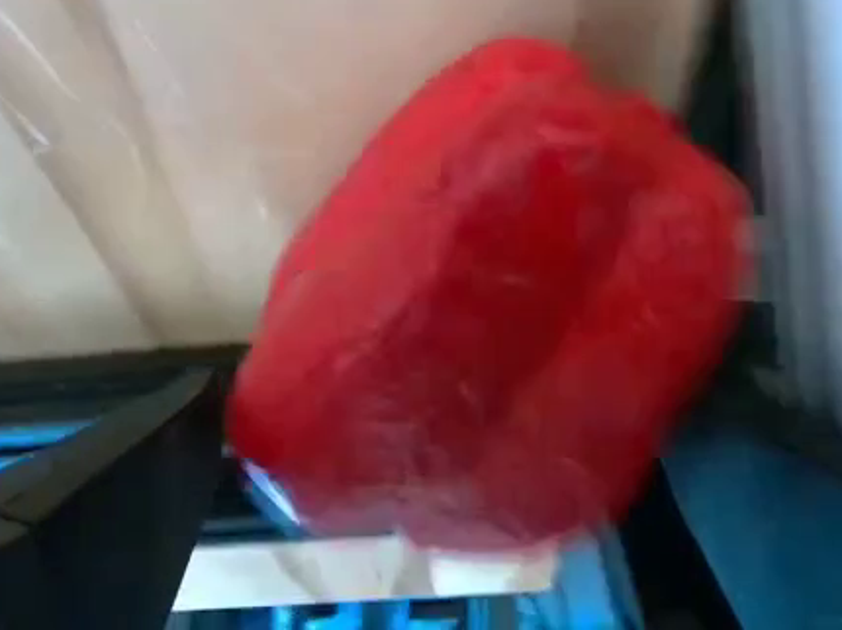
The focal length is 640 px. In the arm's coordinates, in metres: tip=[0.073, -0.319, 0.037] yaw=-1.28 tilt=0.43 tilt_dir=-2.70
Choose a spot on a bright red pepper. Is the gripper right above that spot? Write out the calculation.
Bright red pepper: pixel (502, 310)
Where the gripper would land: (441, 395)
Gap right in the picture: about 0.005 m
Gap up in the picture: about 0.030 m
Picture right, in the arm's axes = (cos(yaw), sin(yaw)) = (cos(-1.28), sin(-1.28)) = (0.287, -0.958)
Picture up, in the arm's axes = (-sin(yaw), cos(yaw)) = (0.958, 0.287)
Move = gap right * picture right + gap up * picture up = 0.005 * (0.287, -0.958) + 0.030 * (0.958, 0.287) = (0.030, 0.004) m
Goal = tip + move = (0.073, -0.319) + (0.030, 0.004) = (0.103, -0.315) m
Length of the move = sqrt(0.030^2 + 0.004^2) = 0.030 m
Lined up (within 0.02 m)? 0.030 >= 0.02, so no
